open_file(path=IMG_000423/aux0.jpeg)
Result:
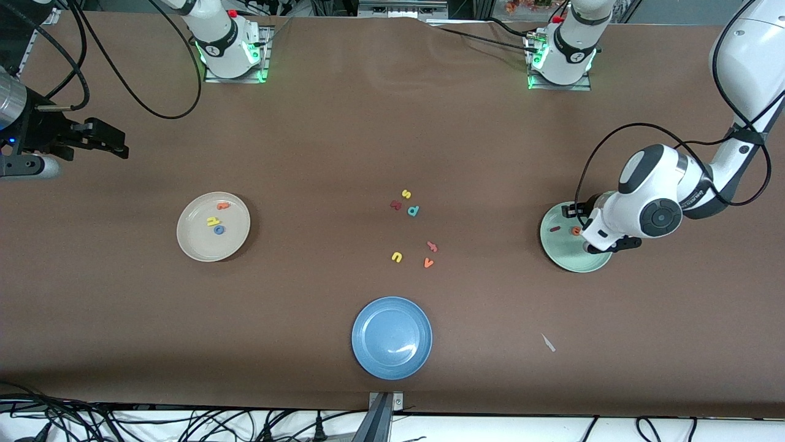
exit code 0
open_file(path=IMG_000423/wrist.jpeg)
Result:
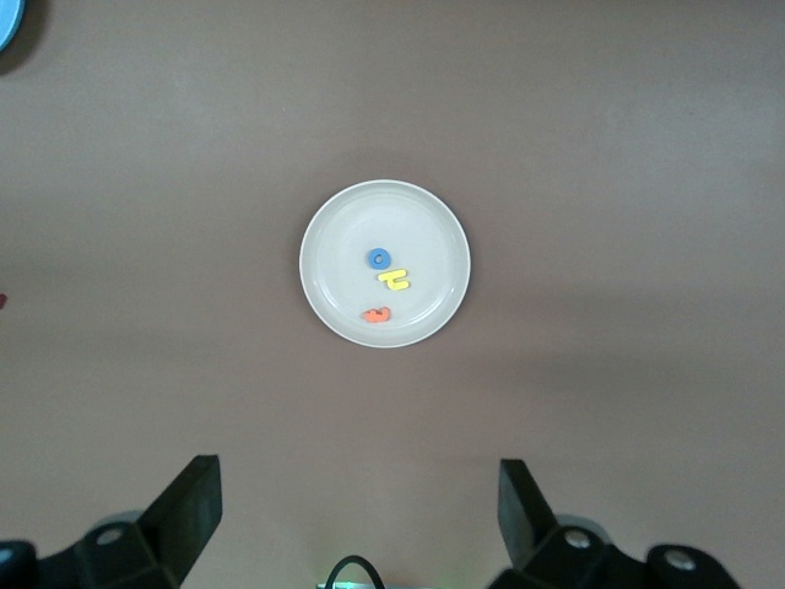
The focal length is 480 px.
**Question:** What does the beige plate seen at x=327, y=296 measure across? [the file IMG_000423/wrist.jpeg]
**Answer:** 20.2 centimetres.

